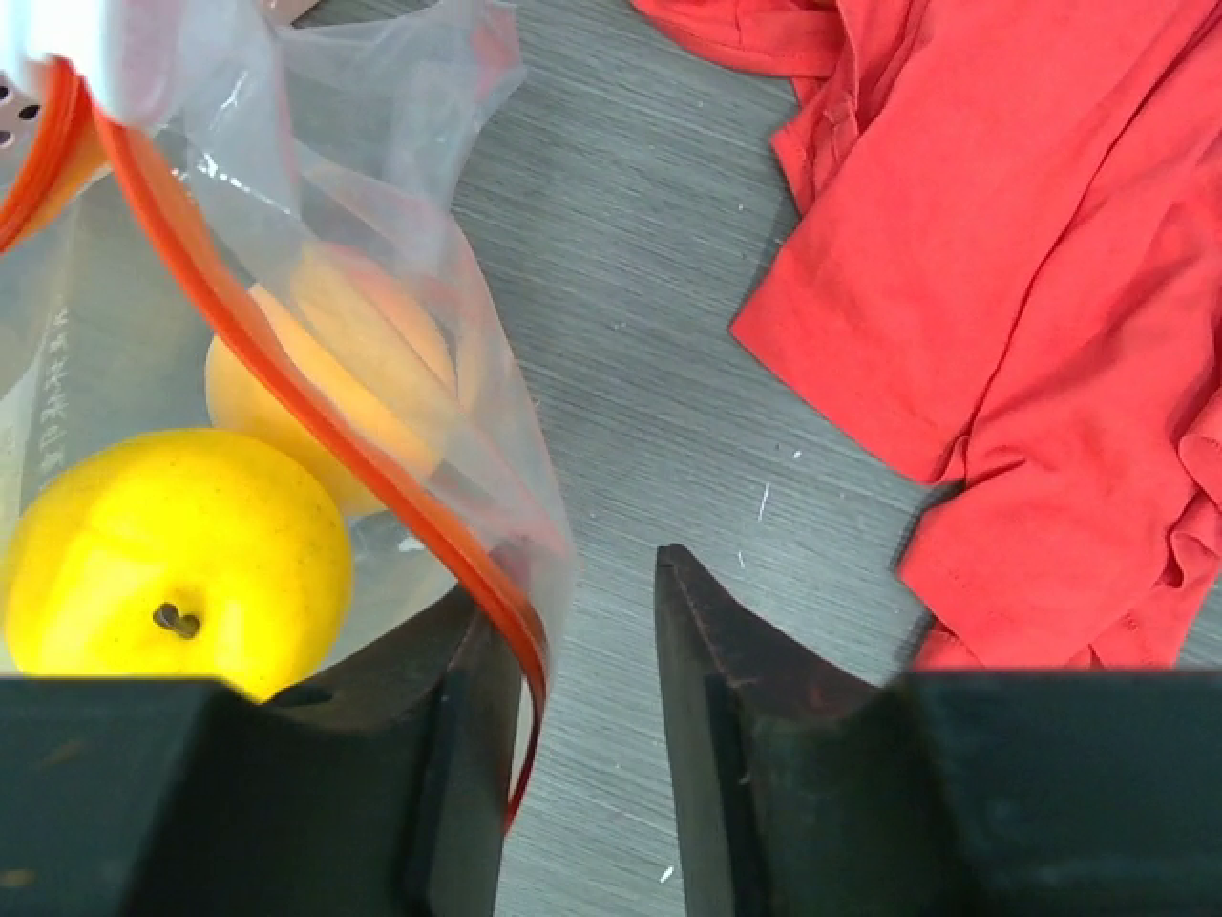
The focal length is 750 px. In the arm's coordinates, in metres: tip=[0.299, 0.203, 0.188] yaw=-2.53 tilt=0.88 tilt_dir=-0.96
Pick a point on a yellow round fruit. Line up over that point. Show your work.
Yellow round fruit: pixel (188, 554)
Going straight down, the gripper lands at: (597, 510)
Gap right in the image ≈ -0.092 m
Gap up in the image ≈ -0.002 m
Image right, in the arm's axes = (cos(yaw), sin(yaw)) = (cos(-2.53), sin(-2.53)) = (-0.819, -0.574)
Image up, in the arm's axes = (-sin(yaw), cos(yaw)) = (0.574, -0.819)
Move = gap right × image right + gap up × image up = -0.092 × (-0.819, -0.574) + (-0.002) × (0.574, -0.819) = (0.074, 0.054) m
Goal = tip + move = (0.299, 0.203) + (0.074, 0.054) = (0.373, 0.257) m
Distance to move = √(0.074² + 0.054²) = 0.092 m
Lined up to begin with (within 0.02 m)? 0.092 ≥ 0.02, so no
